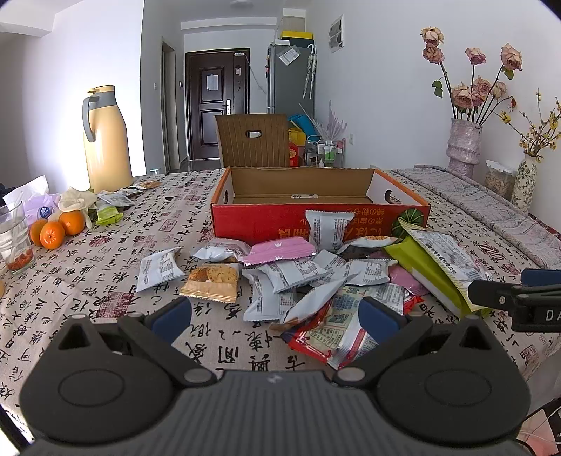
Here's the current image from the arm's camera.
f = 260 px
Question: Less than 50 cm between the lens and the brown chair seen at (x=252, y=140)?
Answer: no

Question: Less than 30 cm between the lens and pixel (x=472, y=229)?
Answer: no

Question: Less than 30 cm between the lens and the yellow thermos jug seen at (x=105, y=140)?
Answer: no

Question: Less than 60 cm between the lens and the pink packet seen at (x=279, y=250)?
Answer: yes

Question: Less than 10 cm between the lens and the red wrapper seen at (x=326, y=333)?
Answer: no

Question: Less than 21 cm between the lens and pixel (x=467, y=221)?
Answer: no

